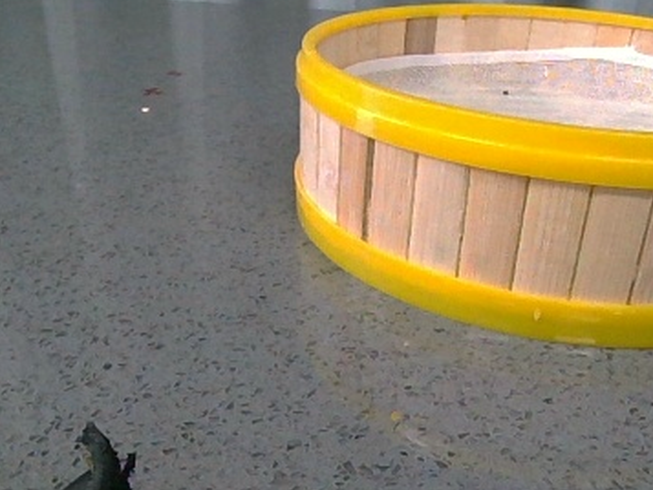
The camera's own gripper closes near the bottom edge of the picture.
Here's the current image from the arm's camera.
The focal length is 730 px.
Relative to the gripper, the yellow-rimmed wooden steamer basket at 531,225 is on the right.
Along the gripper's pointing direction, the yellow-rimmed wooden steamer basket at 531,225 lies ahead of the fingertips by 12.5 cm.
